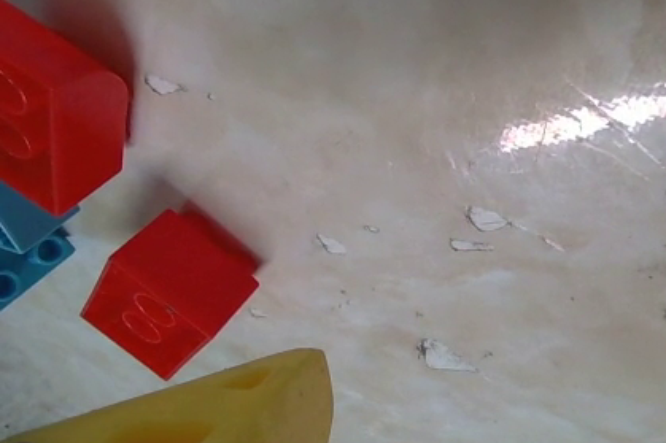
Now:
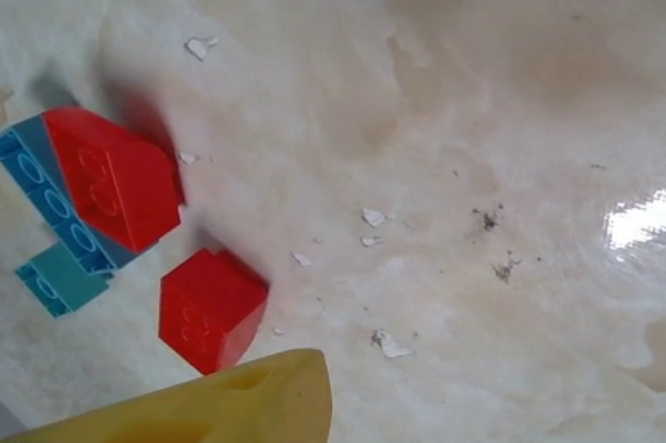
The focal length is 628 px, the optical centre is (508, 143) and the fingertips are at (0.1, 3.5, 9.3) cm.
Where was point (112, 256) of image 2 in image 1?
[8, 218]
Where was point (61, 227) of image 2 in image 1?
out of view
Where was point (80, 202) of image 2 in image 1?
out of view
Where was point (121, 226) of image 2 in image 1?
[40, 177]
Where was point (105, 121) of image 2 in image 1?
[13, 9]
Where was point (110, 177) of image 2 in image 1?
[42, 113]
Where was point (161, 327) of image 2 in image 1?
[93, 312]
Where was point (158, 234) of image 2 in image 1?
[92, 186]
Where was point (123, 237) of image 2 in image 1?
[39, 192]
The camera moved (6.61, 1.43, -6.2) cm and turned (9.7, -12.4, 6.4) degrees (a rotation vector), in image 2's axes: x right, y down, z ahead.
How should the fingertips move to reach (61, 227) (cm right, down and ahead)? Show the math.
In image 1: out of view, so can't triangulate
Depth ≈ 24.9 cm
Right of the camera ≈ -18.0 cm
Down from the camera ≈ 3.4 cm
Offset = (right, down, depth) - fingertips = (-18.0, 3.4, 24.9) - (0.1, 3.5, 9.3) = (-18.1, -0.1, 15.6) cm
Is that point where the fingertips would close? no
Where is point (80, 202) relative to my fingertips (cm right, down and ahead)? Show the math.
In image 1: out of view, so can't triangulate
Depth ≈ 22.6 cm
Right of the camera ≈ -15.7 cm
Down from the camera ≈ 2.2 cm
Offset = (right, down, depth) - fingertips = (-15.7, 2.2, 22.6) - (0.1, 3.5, 9.3) = (-15.8, -1.3, 13.3) cm
Is that point where the fingertips would close? no
